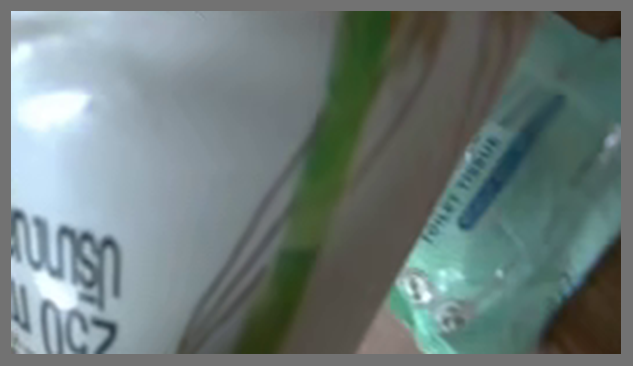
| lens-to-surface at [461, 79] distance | 6.8 centimeters |
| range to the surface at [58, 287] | 6.0 centimeters |
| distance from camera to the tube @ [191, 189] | 5.8 centimeters |
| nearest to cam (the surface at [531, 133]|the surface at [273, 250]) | the surface at [273, 250] |
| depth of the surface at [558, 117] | 24.3 centimeters |
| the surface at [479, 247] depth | 25.9 centimeters |
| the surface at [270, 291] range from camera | 6.3 centimeters |
